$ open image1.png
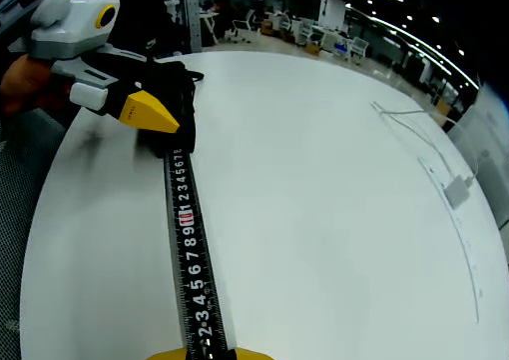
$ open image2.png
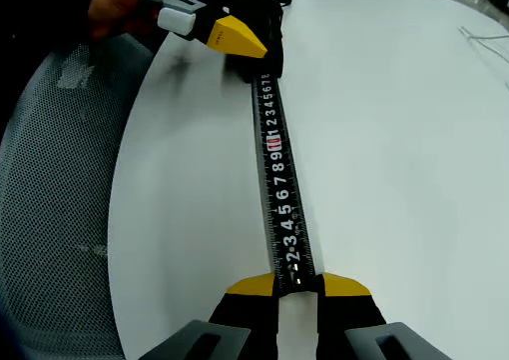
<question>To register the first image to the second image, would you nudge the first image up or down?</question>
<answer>up</answer>
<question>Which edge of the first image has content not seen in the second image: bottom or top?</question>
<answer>top</answer>
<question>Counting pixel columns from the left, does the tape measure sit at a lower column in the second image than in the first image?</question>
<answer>no</answer>
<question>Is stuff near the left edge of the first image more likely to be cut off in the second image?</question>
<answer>no</answer>
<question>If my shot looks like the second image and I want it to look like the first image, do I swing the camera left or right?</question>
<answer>right</answer>
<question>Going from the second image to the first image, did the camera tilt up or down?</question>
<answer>up</answer>
